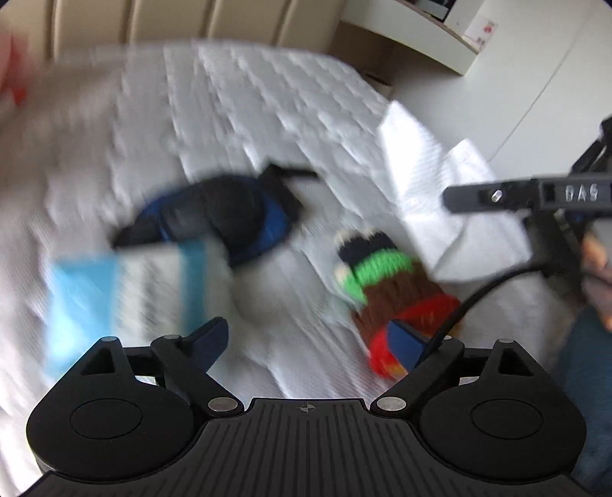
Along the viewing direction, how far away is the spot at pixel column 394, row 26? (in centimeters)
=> Maybe 75.5 cm.
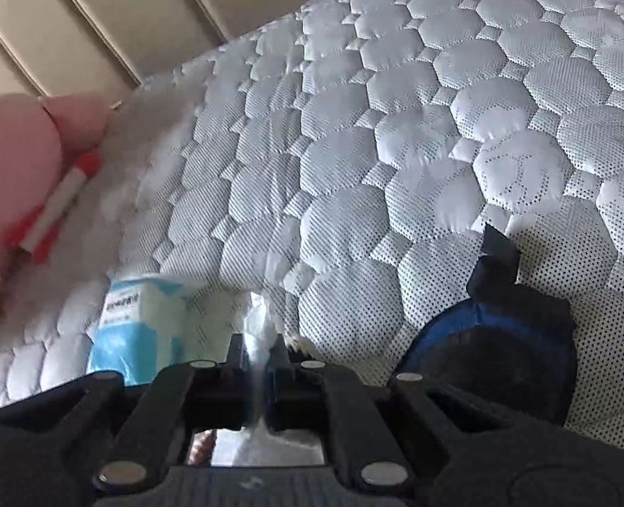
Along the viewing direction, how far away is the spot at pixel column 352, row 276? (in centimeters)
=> Maybe 29.7 cm.
